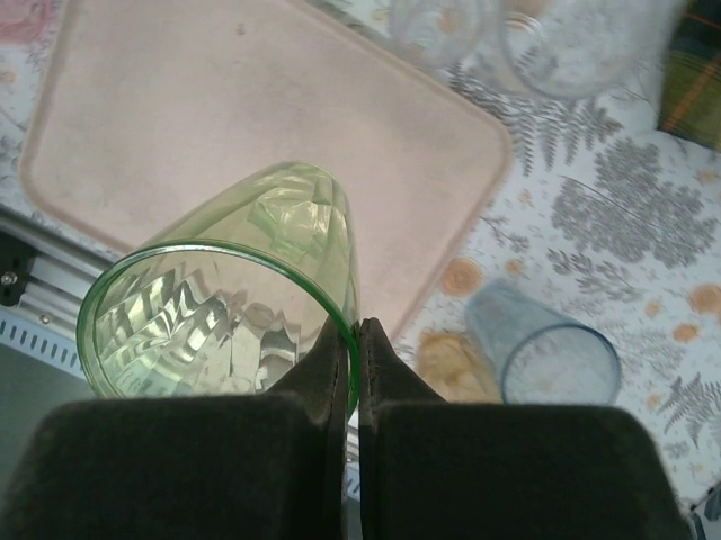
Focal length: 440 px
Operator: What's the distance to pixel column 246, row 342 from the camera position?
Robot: 17.5 centimetres
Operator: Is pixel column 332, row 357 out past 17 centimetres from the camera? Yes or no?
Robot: No
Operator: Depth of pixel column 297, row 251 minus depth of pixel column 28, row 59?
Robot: -23.7 centimetres
